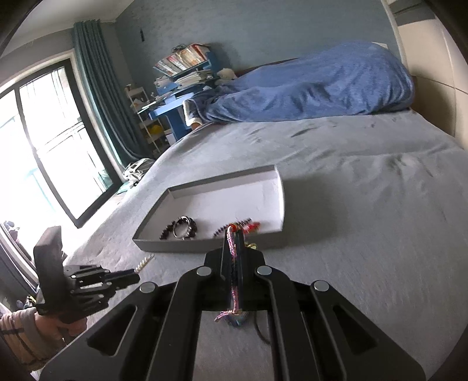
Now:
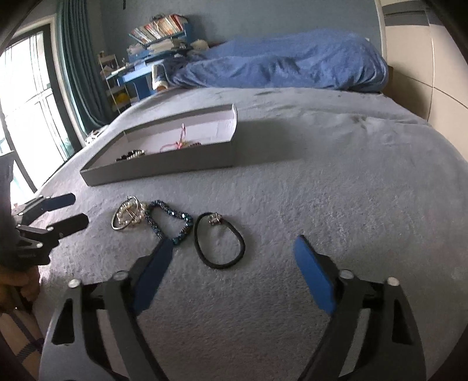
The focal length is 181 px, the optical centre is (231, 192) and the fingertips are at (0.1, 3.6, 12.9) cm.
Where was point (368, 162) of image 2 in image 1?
[406, 229]
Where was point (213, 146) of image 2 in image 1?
[265, 234]
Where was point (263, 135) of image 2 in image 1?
[307, 201]
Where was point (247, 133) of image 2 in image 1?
[292, 196]
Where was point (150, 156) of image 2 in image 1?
[206, 240]
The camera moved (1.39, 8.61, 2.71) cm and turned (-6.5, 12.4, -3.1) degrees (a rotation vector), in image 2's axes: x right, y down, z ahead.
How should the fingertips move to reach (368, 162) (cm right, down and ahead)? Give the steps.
In image 1: (406, 229)
Lens distortion: too large to triangulate
Estimated depth: about 20.1 cm
Right of the camera: about 19.5 cm
Down from the camera: about -4.3 cm
Offset = (right, down, depth) - fingertips = (19.5, -4.3, 20.1) - (0.1, 3.6, 12.9) = (19.4, -7.9, 7.2) cm
Would the fingertips close on that exact spot? no
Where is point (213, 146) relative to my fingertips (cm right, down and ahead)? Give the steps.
In image 1: (265, 234)
Lens distortion: small
Corrected for the turn = (265, 234) rotated by (6.5, -12.4, 3.1) degrees = (223, 213)
Disparity in y = 213 - 146 = 67 px
Pixels from centre = 213 - 192 = 21 px
Depth = (focal length * move down - pixels from centre * move ahead) / disparity = (181 * 8.61 - 21 * 2.71) / 67 = (1558.41 - 56.91) / 67 = 1501.5 / 67 = 22.4 cm
Right of the camera: about -2.4 cm
Down from the camera: about -5.8 cm
Offset = (right, down, depth) - fingertips = (-2.4, -5.8, 22.4) - (0.1, 3.6, 12.9) = (-2.5, -9.4, 9.5) cm
Would the fingertips close on that exact spot? no
